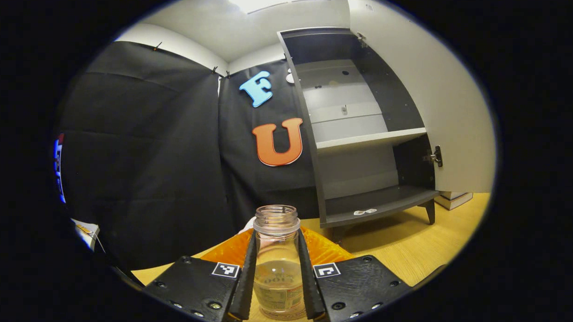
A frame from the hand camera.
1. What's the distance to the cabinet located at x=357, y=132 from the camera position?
Approx. 0.557 metres
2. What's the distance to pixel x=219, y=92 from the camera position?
Approx. 0.963 metres
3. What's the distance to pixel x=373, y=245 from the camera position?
Approx. 0.317 metres
